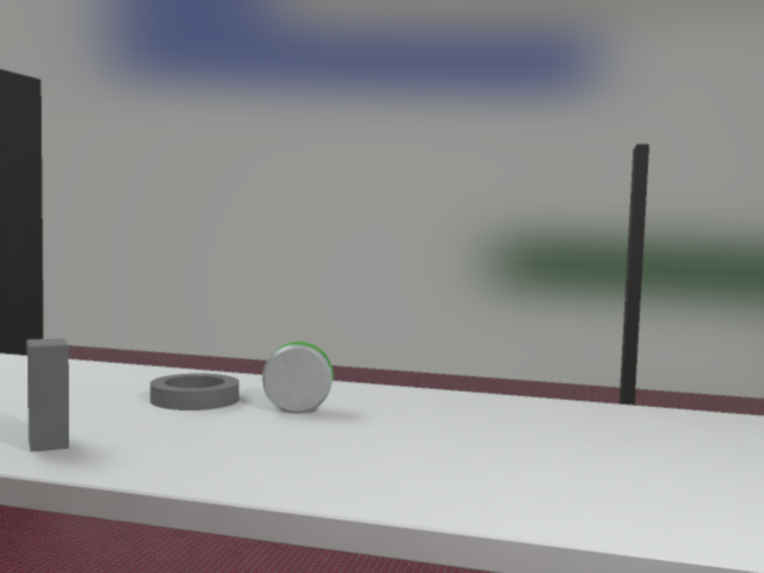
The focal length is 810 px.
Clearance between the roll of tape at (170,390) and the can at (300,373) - 0.045 meters
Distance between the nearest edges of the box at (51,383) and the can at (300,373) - 0.228 meters
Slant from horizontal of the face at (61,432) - 90 degrees
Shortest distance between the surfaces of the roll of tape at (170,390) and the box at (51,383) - 0.150 meters
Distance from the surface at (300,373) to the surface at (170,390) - 0.162 meters
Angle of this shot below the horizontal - 5 degrees
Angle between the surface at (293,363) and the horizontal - 90 degrees
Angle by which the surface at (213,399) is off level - 90 degrees
